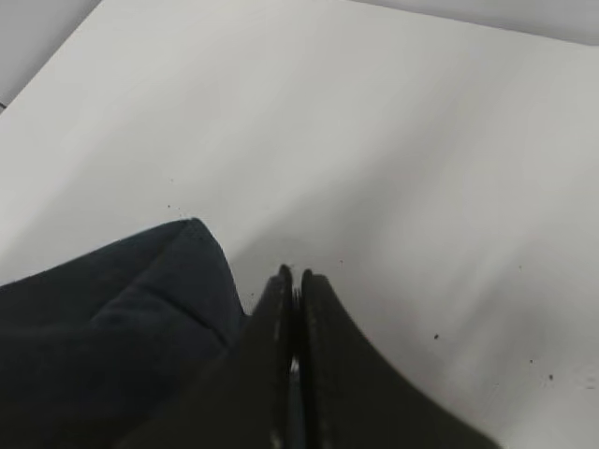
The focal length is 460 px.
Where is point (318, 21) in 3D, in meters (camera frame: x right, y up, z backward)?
(0.015, 0.160, -0.397)

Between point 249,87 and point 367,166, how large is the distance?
0.507 feet

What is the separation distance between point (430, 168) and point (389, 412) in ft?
0.75

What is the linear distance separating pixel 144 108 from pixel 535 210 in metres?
0.38

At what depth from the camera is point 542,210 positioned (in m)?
0.23

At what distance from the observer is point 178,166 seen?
0.40 m

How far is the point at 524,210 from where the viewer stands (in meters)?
0.24

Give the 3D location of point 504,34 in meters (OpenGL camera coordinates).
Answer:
(0.130, 0.111, -0.296)

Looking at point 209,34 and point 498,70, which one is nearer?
point 498,70

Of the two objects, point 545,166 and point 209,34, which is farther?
point 209,34

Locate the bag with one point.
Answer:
[104,319]

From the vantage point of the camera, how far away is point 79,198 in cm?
44.6

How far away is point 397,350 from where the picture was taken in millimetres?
235

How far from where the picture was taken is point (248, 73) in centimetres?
41.0

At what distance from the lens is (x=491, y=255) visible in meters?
0.23

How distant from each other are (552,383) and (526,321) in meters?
0.03

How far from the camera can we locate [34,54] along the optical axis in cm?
66.6

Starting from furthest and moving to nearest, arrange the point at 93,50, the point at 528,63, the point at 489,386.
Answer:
the point at 93,50 → the point at 528,63 → the point at 489,386
